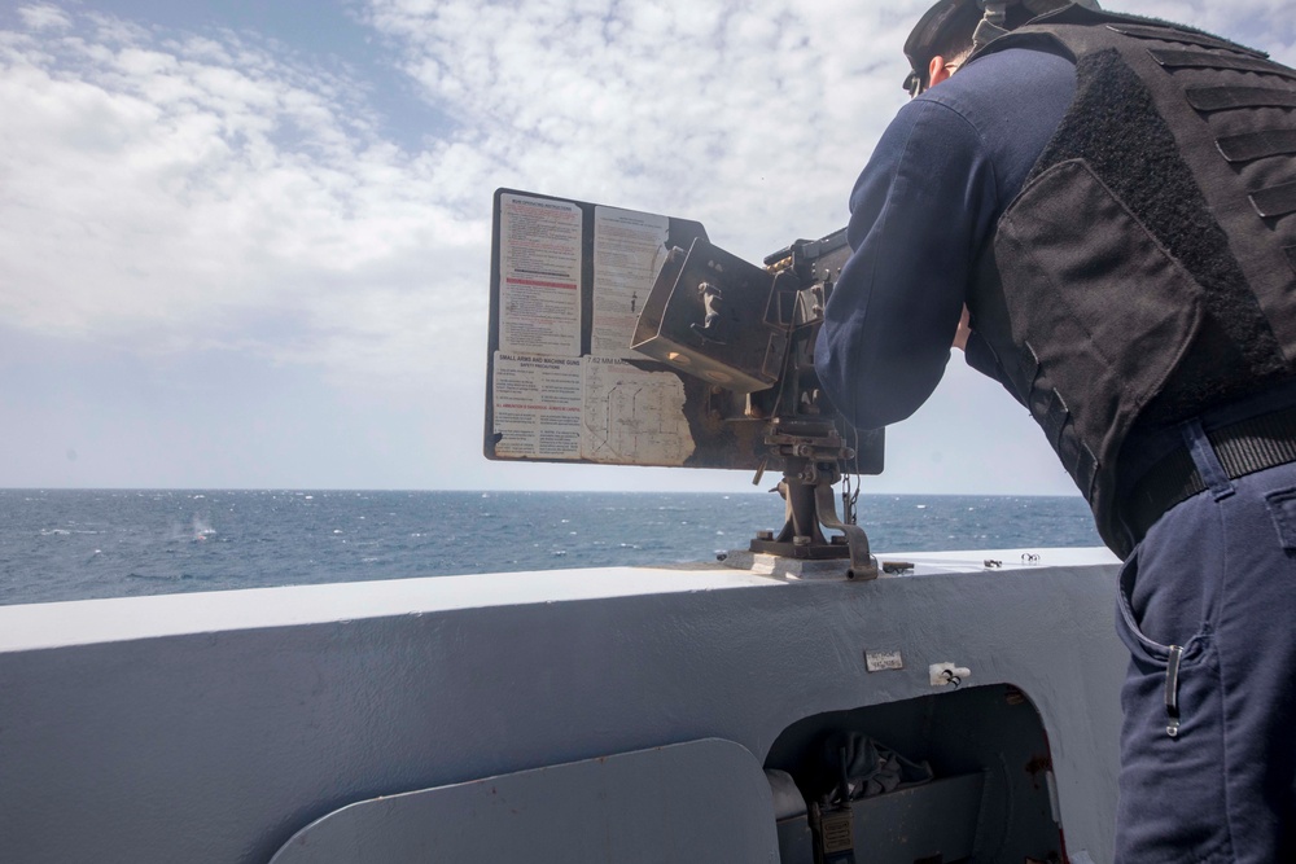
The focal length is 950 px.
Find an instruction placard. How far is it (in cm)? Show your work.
Location: (539, 276)
Endpoints: (537, 198), (543, 355)
Size in pixels = sqrt((543 - 537)^2 + (355 - 198)^2) = 157 px
Actual size: about 26.4 cm
Distance from the camera = focal length * actual size / size in pixels = 950 * 26.4 / 157 = 159.7 cm
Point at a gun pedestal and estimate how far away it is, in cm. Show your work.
Location: (813, 499)
Endpoints: (795, 421), (849, 578)
Size in pixels = sqrt((849 - 795)^2 + (578 - 421)^2) = 166 px
Actual size: about 28.6 cm
Distance from the camera = focal length * actual size / size in pixels = 950 * 28.6 / 166 = 163.7 cm
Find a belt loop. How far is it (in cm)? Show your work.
Location: (1205, 459)
Endpoints: (1186, 420), (1225, 498)
Size in pixels = sqrt((1225 - 1186)^2 + (498 - 420)^2) = 87 px
Actual size: about 8.2 cm
Distance from the camera = focal length * actual size / size in pixels = 950 * 8.2 / 87 = 89.5 cm
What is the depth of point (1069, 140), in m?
0.965
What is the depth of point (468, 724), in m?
1.177
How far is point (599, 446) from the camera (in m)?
1.614
